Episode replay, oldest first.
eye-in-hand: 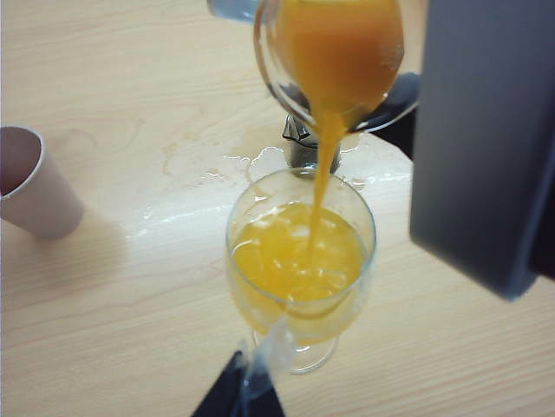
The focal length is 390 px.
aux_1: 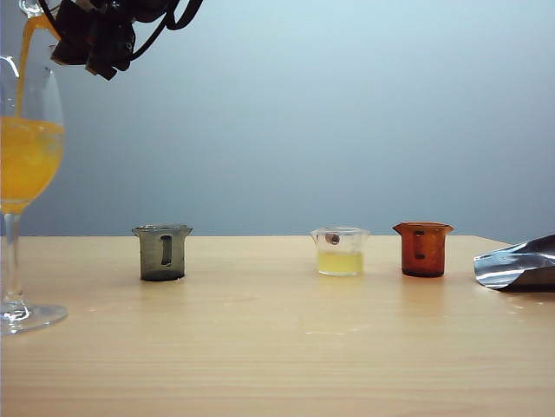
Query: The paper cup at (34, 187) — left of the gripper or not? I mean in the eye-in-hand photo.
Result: yes
